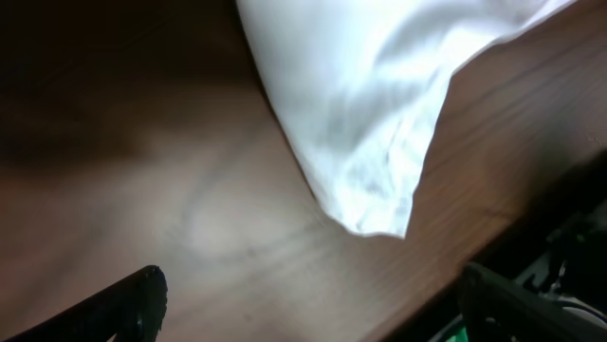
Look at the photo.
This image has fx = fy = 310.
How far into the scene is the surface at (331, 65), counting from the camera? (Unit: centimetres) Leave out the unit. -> 16.3
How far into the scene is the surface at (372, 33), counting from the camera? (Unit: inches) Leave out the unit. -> 6.6
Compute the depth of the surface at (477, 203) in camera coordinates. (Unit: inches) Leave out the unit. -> 9.6
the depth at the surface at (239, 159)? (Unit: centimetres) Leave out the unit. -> 15.8
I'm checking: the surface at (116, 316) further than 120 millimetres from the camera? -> No.
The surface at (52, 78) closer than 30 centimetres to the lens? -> Yes.
